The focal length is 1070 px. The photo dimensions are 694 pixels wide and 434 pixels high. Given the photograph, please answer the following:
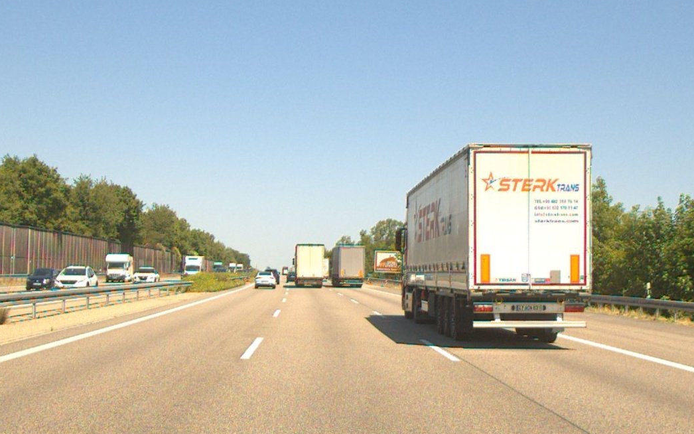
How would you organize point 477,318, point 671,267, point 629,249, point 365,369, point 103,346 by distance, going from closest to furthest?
point 365,369, point 103,346, point 477,318, point 671,267, point 629,249

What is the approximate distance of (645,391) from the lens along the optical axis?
14.1 metres

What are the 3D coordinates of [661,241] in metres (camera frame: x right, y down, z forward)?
(14.19, 1.08, 48.30)

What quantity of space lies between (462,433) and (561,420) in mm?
1443

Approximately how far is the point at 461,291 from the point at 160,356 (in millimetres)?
7599

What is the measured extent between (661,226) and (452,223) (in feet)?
85.8

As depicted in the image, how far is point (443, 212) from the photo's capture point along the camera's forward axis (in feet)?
87.2

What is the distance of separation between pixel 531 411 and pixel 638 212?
4222cm

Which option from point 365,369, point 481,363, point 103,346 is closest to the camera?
point 365,369

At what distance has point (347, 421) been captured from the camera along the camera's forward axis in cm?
1094

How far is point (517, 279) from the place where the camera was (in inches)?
829

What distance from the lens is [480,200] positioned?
68.9ft

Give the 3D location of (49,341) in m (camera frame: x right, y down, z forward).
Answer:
(-6.26, 2.49, 22.45)

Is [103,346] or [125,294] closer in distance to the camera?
[103,346]

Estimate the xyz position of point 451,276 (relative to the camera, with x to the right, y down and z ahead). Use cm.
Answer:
(246, 134, 2514)

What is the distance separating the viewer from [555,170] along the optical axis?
21.1 m

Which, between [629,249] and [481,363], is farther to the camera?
[629,249]

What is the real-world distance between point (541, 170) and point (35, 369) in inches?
406

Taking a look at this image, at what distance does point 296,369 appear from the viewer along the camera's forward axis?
54.8ft

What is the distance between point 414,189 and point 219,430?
24304 millimetres

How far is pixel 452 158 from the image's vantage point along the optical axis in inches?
976

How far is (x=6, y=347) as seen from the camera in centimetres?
2026

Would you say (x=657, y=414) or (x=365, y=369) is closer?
(x=657, y=414)
